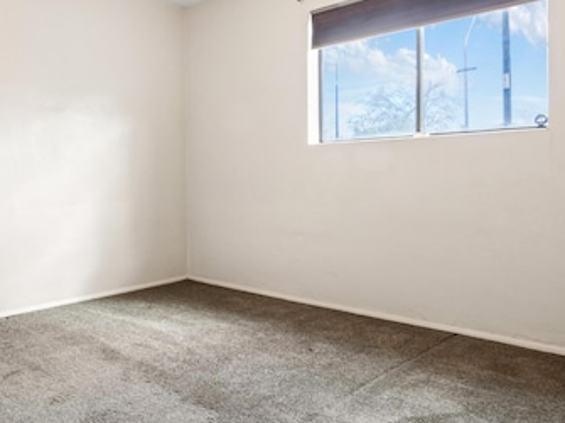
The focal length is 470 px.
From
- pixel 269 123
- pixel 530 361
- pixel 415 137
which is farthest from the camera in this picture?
pixel 269 123

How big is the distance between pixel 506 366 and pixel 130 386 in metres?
1.90

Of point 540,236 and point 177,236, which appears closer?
point 540,236

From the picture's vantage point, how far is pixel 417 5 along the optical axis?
10.7 ft

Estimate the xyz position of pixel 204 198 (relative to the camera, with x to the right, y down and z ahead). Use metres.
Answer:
(-0.75, -0.13, 4.39)

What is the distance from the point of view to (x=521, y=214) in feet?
9.88

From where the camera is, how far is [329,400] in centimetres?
221

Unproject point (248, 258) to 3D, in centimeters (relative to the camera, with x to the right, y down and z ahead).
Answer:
(-32, 41, 417)

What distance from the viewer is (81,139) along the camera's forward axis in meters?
3.57

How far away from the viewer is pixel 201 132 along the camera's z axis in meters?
4.36

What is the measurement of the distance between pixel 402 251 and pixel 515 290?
650mm

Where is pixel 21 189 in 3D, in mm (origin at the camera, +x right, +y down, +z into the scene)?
(-1935, -157, 3174)

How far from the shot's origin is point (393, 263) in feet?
11.3

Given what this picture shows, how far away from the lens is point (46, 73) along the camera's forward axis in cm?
328

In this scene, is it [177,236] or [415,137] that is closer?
[415,137]

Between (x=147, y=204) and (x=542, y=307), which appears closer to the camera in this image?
(x=542, y=307)

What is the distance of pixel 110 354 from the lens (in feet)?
8.36

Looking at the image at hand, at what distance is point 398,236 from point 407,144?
24.5 inches

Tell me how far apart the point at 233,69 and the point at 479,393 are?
2.97 meters

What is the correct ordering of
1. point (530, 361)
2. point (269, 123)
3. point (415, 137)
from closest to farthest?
1. point (530, 361)
2. point (415, 137)
3. point (269, 123)

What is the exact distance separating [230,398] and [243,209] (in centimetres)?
218

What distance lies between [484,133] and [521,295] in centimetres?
95

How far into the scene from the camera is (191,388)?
221 cm
